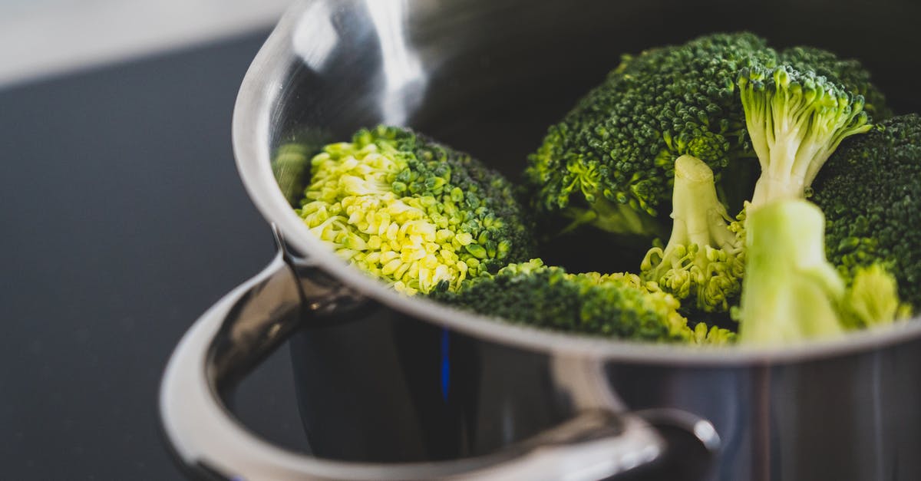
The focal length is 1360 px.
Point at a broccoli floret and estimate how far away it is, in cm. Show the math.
Position in the image: (582, 303)
Edge pixels: (436, 292), (731, 334)
Size in the image = √((731 − 436)² + (334 − 292)²) = 298 px
True size ≈ 5.6 cm
Depth = focal length × true size / size in the image = 1360 × 5.6 / 298 = 25.6 cm
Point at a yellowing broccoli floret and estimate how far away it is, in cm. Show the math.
Position in the image: (414, 211)
Edge pixels: (310, 179), (533, 244)
Size in the image = √((533 − 310)² + (244 − 179)²) = 232 px
True size ≈ 5.0 cm
Depth = focal length × true size / size in the image = 1360 × 5.0 / 232 = 29.3 cm
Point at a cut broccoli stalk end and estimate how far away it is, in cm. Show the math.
Position in the image: (697, 242)
Edge pixels: (690, 156), (704, 311)
Size in the image = √((704 − 690)² + (311 − 156)²) = 156 px
True size ≈ 3.2 cm
Depth = focal length × true size / size in the image = 1360 × 3.2 / 156 = 27.9 cm
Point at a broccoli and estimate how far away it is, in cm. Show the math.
Position in the image: (663, 129)
Edge pixels: (533, 196), (851, 60)
Size in the image = √((851 − 533)² + (196 − 60)²) = 346 px
True size ≈ 7.6 cm
Depth = focal length × true size / size in the image = 1360 × 7.6 / 346 = 29.9 cm
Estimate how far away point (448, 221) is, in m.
0.292
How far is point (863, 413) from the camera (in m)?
0.229
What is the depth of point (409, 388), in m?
0.246
